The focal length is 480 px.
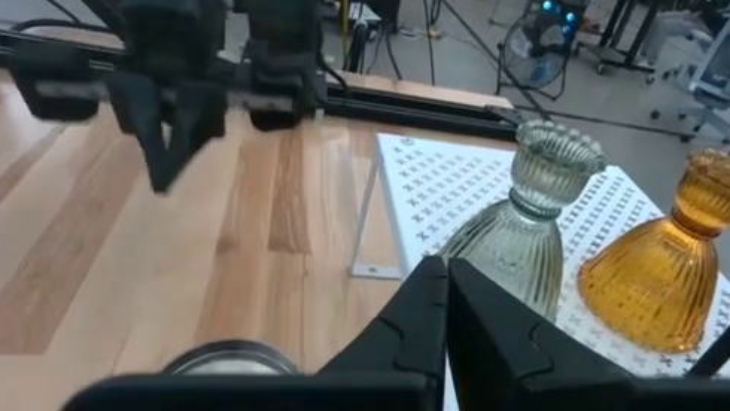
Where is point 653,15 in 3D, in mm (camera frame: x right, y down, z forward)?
(2468, -1626, 3948)

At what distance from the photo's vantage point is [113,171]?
19.23 inches

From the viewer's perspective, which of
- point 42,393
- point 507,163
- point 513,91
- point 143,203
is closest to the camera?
point 42,393

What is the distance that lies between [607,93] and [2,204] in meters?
4.133

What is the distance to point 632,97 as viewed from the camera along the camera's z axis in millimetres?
3834

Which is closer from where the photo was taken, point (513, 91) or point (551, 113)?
point (551, 113)

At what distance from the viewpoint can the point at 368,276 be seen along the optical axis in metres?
0.437

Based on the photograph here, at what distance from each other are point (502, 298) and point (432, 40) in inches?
155.09

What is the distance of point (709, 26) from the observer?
3.892 metres

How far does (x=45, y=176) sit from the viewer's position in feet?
1.523

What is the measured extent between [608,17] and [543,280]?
4791mm

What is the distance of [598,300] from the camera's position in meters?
0.249

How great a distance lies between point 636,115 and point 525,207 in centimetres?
388.0

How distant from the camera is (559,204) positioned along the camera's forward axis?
195mm

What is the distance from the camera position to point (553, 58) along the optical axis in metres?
3.496

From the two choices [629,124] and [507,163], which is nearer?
[507,163]

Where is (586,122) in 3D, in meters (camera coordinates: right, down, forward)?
(1.520, -0.567, 3.227)

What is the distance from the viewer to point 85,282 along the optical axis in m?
0.375

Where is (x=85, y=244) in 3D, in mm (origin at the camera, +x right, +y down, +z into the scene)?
(-222, 31, 406)

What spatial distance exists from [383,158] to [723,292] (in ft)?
0.756

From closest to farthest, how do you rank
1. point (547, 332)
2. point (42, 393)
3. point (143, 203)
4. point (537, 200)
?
point (547, 332)
point (537, 200)
point (42, 393)
point (143, 203)

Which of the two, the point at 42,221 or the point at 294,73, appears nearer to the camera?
the point at 294,73

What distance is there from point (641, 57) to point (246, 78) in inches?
187.61
